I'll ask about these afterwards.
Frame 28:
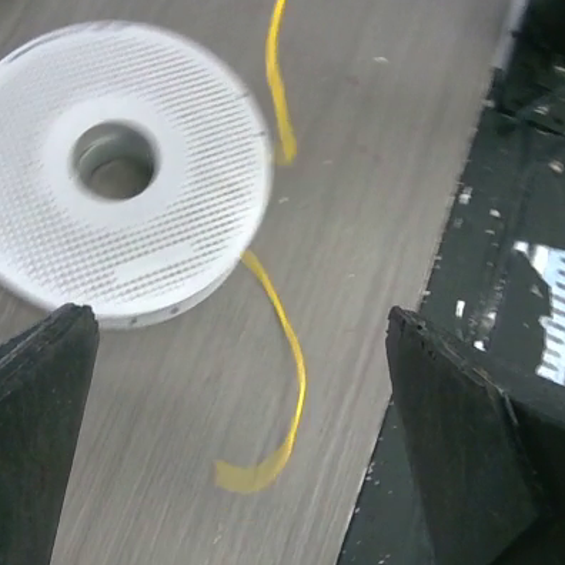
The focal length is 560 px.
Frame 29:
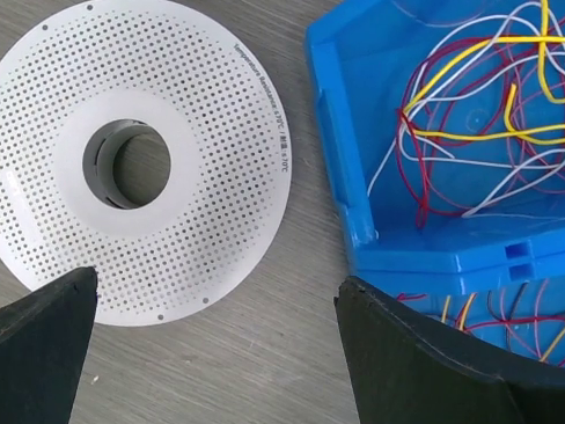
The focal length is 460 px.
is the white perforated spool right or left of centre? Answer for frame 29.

Left.

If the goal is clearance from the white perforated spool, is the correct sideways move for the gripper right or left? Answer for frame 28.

Right.

